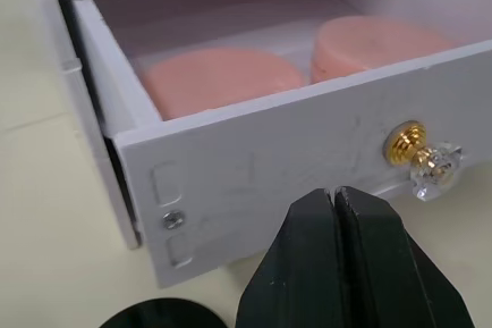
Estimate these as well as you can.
Roughly how long would you say the gold knob at pixel (x=408, y=141) is?
Answer: 1.5 cm
Depth to the gold knob at pixel (x=408, y=141), please.
Answer: 12.7 cm
